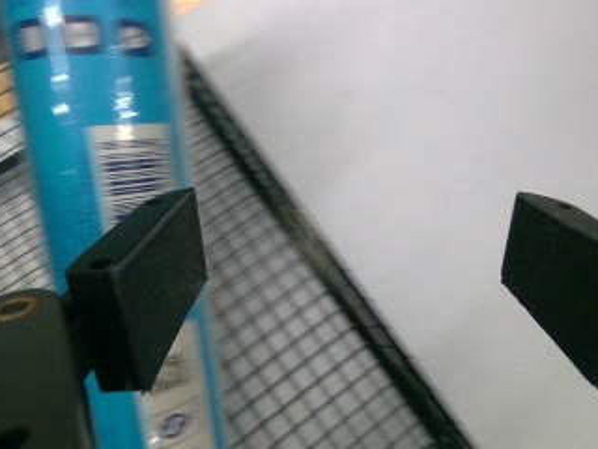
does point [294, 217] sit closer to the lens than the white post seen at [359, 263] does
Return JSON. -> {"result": null}
Give the pixel coordinates of the tube. Return JSON. -> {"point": [86, 141]}
